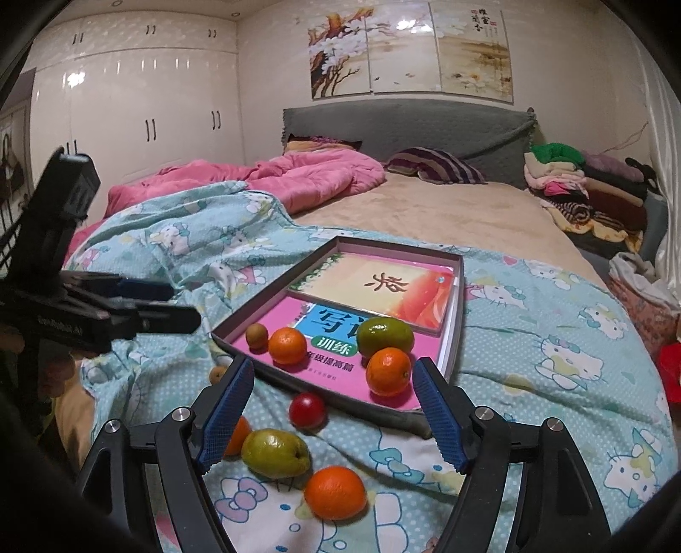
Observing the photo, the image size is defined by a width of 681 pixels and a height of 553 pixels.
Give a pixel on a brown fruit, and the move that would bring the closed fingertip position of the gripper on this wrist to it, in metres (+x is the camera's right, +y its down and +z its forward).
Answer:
(256,335), offset (-0.082, 0.009, 0.132)

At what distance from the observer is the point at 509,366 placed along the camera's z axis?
0.683 feet

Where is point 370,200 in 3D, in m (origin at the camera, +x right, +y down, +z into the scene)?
(0.124, -0.323, 0.892)

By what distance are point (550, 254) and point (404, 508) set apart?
619 millimetres

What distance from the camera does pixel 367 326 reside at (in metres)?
0.240

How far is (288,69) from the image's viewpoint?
75.76 inches

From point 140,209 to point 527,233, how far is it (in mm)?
980

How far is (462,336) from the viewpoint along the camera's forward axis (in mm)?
269

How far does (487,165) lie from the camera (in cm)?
151.3

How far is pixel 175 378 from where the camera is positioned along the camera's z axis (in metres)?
0.218

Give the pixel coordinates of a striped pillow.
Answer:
(434, 166)

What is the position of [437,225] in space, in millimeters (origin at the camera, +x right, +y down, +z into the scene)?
(260, -169, 620)

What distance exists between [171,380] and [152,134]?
2527 mm

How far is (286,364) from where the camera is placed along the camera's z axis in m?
0.239

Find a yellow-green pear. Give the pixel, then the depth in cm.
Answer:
(276, 452), 14.9 cm

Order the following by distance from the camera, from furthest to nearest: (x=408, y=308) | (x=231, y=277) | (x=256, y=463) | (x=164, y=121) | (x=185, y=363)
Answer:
(x=164, y=121), (x=231, y=277), (x=408, y=308), (x=185, y=363), (x=256, y=463)

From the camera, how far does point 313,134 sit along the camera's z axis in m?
2.027

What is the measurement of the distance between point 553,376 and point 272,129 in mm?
2929

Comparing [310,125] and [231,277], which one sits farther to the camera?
[310,125]

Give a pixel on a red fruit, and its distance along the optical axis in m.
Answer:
(307, 409), 0.184 m

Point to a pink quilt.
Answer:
[273,179]

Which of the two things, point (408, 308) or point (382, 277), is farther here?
point (382, 277)

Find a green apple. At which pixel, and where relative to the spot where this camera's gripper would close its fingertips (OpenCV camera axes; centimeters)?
[385,336], offset (4.3, 0.4, 9.9)
